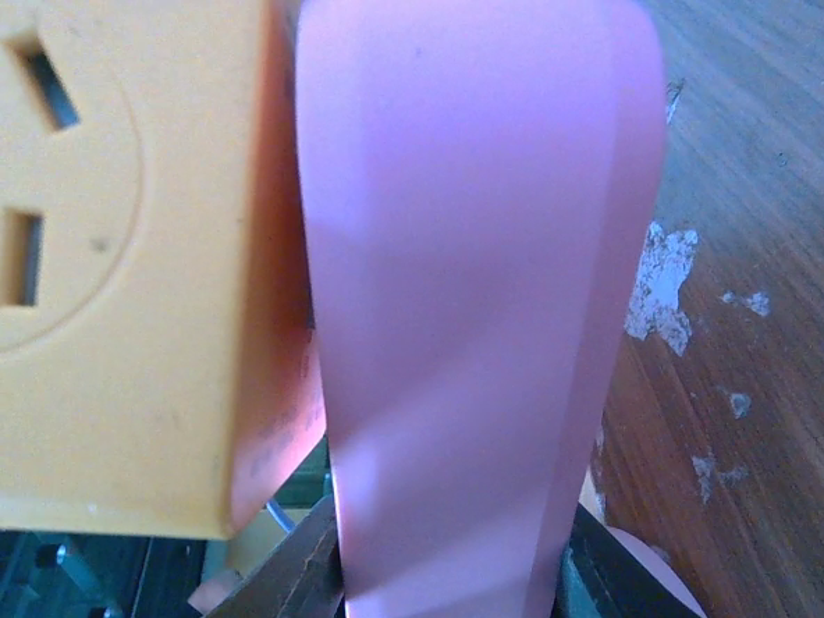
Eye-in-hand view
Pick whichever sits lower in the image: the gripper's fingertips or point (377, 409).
The gripper's fingertips.
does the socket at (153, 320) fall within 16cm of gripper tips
Yep.
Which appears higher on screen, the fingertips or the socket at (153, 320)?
The socket at (153, 320).
